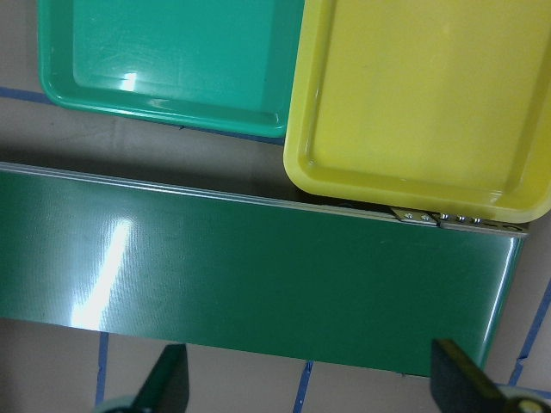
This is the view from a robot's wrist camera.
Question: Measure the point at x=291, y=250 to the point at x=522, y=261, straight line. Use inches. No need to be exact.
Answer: 10 inches

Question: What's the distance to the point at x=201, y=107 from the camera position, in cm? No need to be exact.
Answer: 39 centimetres

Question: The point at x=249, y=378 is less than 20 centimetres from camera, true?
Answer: no

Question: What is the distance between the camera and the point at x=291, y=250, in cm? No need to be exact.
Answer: 36 centimetres

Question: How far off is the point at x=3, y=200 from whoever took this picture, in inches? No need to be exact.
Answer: 14 inches

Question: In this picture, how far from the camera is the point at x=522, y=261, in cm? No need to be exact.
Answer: 43 centimetres

